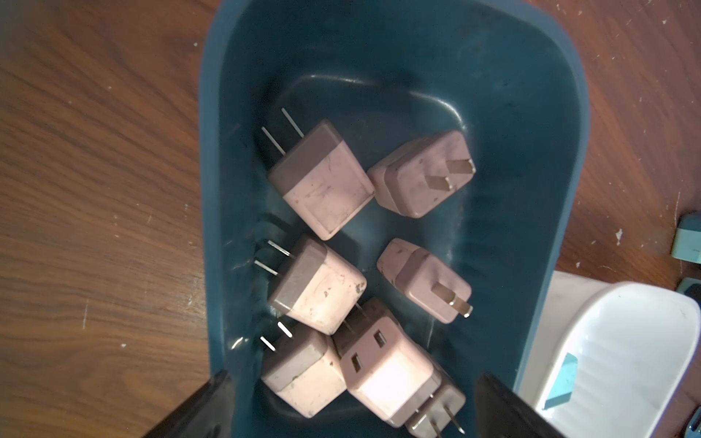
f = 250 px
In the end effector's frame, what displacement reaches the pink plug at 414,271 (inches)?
right: 1.4, up: 0.3, forward: 1.7
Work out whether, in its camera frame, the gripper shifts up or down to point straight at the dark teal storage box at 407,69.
up
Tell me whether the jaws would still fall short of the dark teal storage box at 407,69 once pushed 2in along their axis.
Yes
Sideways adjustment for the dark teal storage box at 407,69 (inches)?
right: 1.2
